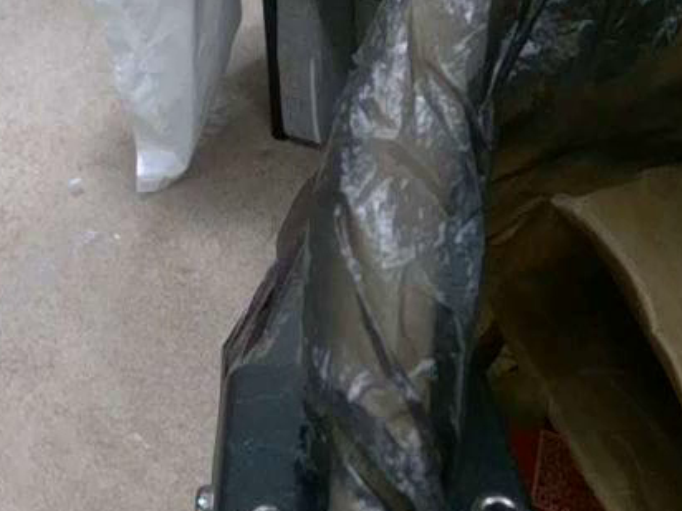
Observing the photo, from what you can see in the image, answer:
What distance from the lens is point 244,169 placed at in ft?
3.146

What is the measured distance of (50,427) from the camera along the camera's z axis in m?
0.712

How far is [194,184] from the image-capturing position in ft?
3.085

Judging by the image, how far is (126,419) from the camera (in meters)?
0.719

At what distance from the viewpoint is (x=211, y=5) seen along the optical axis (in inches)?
34.48

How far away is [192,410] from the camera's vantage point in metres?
0.726

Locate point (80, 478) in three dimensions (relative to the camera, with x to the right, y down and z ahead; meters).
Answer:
(-0.226, 0.145, 0.679)

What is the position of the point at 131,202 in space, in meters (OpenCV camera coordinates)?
(-0.243, -0.046, 0.918)

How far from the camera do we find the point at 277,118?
98.3 centimetres

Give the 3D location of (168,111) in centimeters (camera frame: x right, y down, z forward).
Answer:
(-19.2, -12.0, 88.2)

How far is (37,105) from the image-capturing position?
1043mm

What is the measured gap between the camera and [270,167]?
95.9 centimetres
